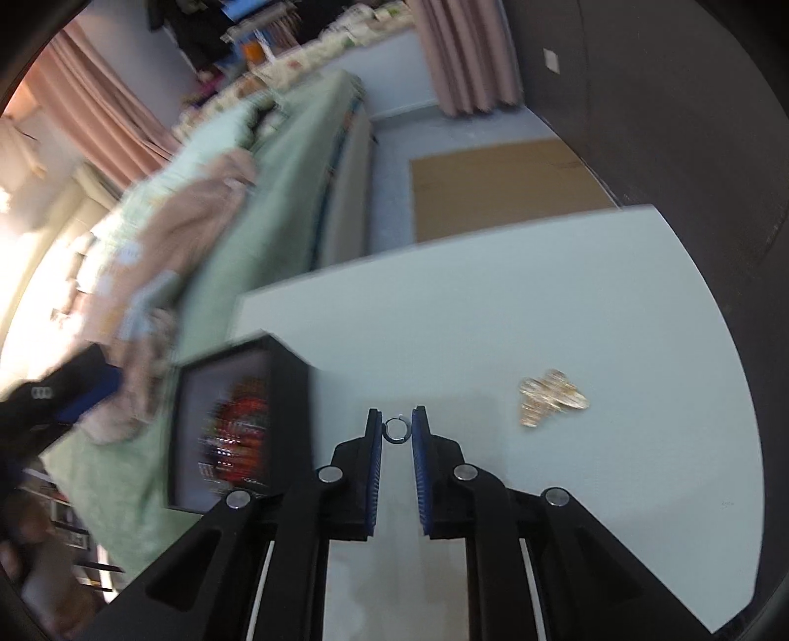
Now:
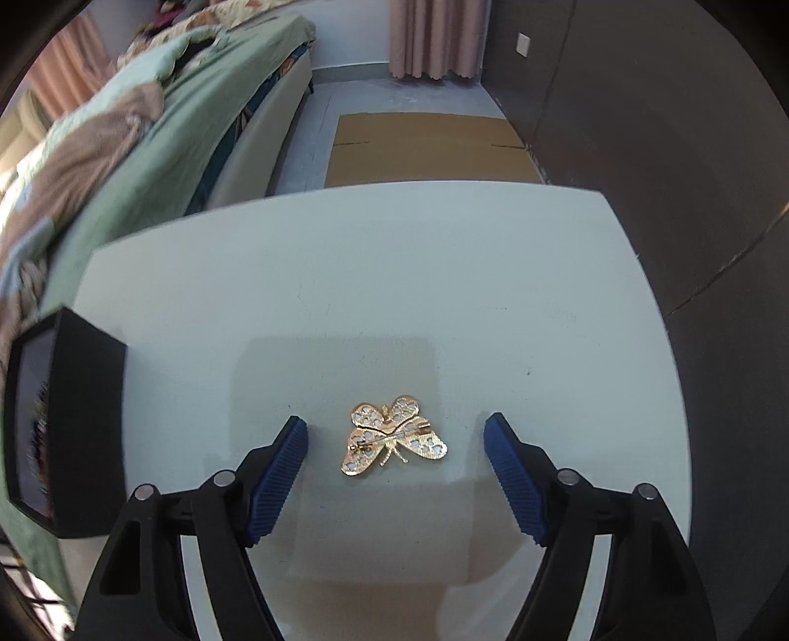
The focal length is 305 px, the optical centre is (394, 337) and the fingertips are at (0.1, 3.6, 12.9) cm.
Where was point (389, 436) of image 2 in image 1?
[549, 397]
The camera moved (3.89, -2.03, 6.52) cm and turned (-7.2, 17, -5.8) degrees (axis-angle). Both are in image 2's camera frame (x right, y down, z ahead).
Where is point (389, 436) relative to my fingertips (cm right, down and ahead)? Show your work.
Same point in image 1: (549, 397)
Lens distortion: too large to triangulate
Depth by eye ≈ 11.8 cm
Right of the camera ≈ -0.2 cm
Down from the camera ≈ 4.0 cm
From the fingertips = (right, down, depth) - fingertips = (-0.2, 4.0, 11.8) - (0.1, 3.6, 12.9) = (-0.3, 0.4, -1.1) cm
Between the fingers? yes
